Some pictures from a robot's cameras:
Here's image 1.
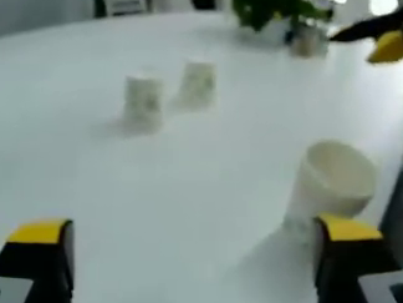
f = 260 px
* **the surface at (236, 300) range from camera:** 0.208 meters
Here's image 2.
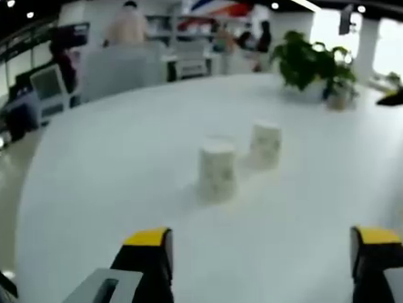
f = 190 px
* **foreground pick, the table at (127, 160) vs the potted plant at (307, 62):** the table
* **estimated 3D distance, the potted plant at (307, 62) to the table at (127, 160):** 0.679 meters
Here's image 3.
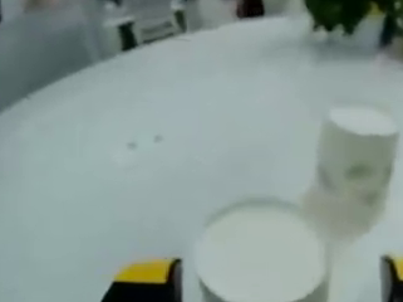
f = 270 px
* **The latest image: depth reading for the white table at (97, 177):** 0.293 meters
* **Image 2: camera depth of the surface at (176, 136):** 0.484 meters
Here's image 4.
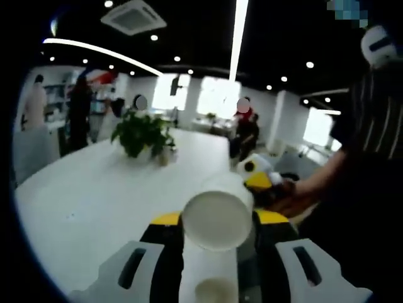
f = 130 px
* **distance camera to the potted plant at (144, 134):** 0.649 meters
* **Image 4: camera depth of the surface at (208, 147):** 1.347 meters
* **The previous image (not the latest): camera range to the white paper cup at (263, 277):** 0.084 meters
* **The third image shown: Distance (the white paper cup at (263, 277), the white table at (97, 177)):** 0.253 meters
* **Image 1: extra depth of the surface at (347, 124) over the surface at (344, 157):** 0.257 meters
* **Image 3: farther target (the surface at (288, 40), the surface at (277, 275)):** the surface at (288, 40)
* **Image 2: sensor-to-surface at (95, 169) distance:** 0.382 meters
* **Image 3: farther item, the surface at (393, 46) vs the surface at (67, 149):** the surface at (393, 46)
